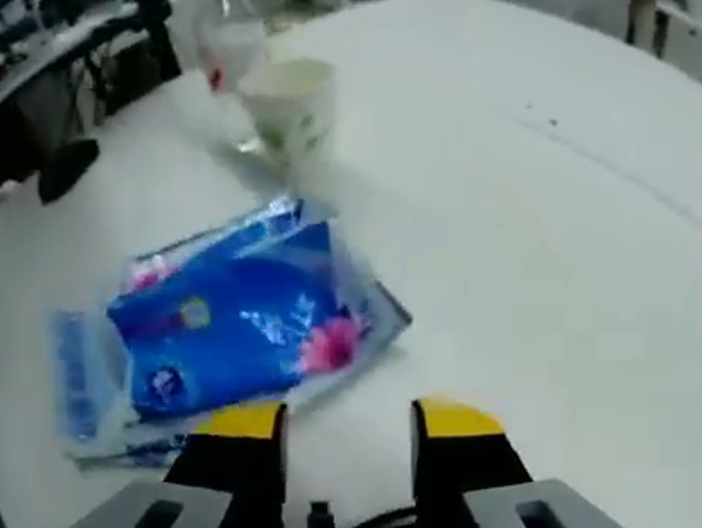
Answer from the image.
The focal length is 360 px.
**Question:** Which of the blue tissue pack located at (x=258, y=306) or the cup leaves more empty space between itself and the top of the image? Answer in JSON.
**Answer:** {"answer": "the blue tissue pack"}

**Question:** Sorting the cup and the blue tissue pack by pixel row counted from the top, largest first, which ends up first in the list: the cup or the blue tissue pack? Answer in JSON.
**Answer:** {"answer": "the blue tissue pack"}

